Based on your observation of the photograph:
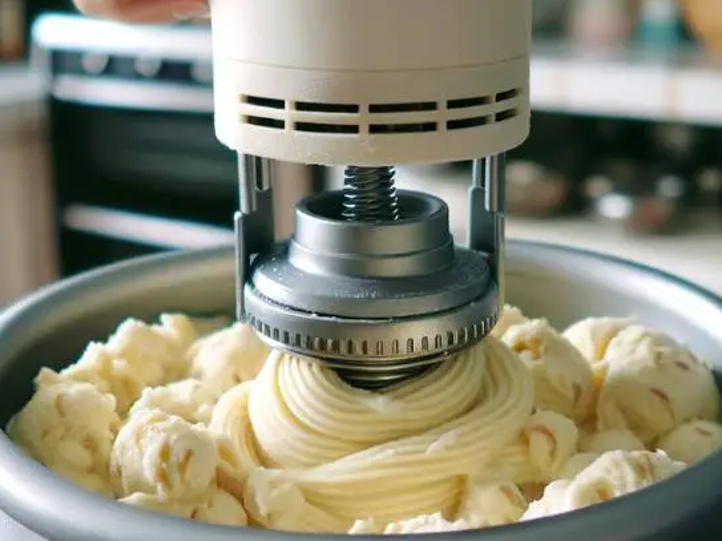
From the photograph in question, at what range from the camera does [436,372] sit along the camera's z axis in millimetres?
490

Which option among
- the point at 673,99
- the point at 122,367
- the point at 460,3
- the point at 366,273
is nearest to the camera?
the point at 460,3

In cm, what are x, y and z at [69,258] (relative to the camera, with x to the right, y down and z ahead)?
(-60, -2, 248)

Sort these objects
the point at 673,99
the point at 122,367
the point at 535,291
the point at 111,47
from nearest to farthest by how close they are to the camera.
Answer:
the point at 122,367 → the point at 535,291 → the point at 673,99 → the point at 111,47

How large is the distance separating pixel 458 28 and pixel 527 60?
4 cm

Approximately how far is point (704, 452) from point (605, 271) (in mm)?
156

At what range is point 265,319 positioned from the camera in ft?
1.53

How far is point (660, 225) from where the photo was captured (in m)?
2.07

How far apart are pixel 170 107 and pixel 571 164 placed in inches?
30.3

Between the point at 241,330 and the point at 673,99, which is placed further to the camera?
the point at 673,99

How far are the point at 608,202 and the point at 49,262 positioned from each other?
1129mm

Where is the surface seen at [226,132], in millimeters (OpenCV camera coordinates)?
(-47, -48, 417)

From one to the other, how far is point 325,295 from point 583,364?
15 centimetres

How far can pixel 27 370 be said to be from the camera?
55 cm

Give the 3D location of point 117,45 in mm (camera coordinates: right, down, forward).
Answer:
(-467, -431, 2310)

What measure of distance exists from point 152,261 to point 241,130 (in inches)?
9.5

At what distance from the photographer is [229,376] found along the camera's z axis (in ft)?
1.82

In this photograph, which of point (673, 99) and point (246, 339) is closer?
point (246, 339)

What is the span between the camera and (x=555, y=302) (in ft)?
2.11

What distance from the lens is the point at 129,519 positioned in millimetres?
355

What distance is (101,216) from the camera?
7.91 ft

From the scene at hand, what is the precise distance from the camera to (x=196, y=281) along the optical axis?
639mm

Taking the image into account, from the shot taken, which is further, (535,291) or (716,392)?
(535,291)
